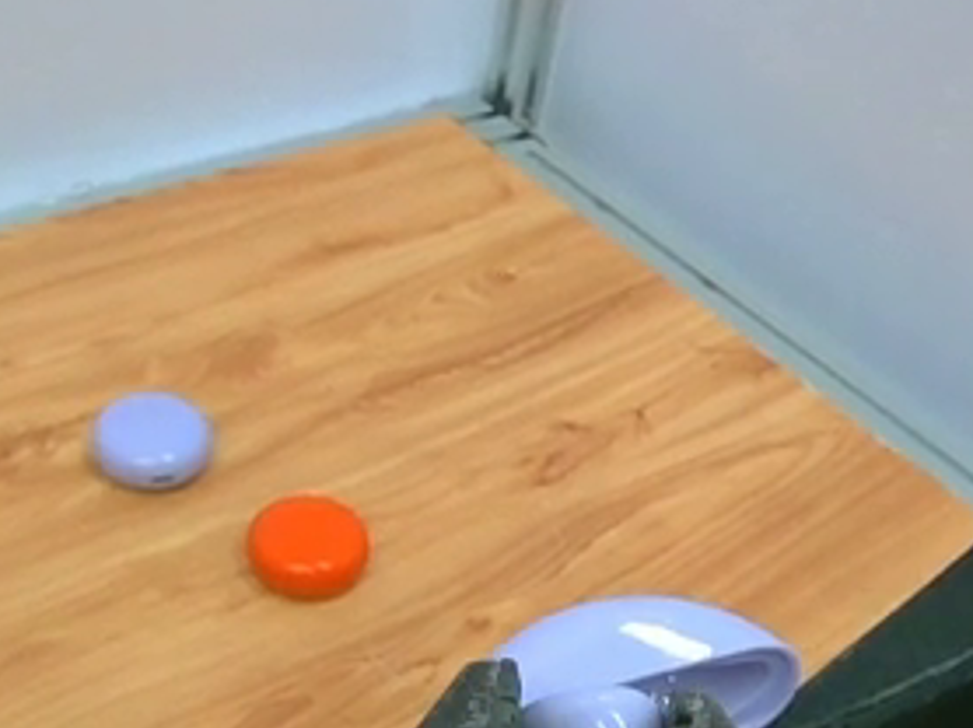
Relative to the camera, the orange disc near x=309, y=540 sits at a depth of 21.8 inches.
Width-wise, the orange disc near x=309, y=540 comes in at 1.9 inches.
